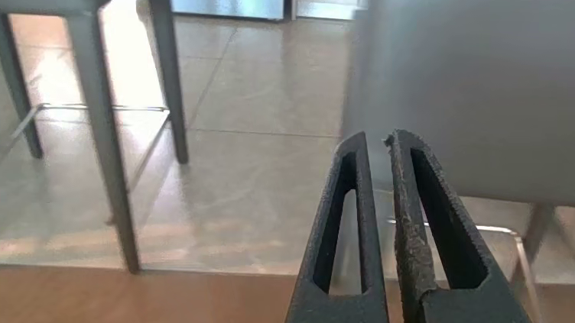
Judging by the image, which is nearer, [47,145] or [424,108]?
[424,108]

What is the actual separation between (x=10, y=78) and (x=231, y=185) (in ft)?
1.898

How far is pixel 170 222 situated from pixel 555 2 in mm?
1005

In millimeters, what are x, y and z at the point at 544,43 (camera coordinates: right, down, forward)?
(184, -84, 331)

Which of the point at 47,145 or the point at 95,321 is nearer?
the point at 95,321

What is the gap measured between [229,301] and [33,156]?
2.469 feet

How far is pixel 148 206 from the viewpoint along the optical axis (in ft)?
4.029

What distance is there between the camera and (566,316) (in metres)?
0.939

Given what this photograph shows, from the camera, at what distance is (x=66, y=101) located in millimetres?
1682

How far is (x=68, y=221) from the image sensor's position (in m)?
1.178

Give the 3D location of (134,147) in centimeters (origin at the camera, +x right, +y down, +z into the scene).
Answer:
(-42.5, -3.9, 146.2)

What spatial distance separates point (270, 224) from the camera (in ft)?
3.875

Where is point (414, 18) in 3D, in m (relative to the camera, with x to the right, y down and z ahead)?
(0.089, -0.100, 0.336)

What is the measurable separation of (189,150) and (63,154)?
0.331 metres

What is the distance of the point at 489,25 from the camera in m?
0.330

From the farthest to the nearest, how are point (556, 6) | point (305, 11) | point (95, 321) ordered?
point (305, 11), point (95, 321), point (556, 6)

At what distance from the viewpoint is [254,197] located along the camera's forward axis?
4.167 feet

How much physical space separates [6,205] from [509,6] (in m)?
1.223

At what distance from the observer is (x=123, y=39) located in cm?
220.1

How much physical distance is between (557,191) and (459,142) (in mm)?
101

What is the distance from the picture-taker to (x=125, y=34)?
2257 mm

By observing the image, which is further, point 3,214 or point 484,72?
point 3,214

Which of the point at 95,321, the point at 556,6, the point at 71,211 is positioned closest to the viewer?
the point at 556,6
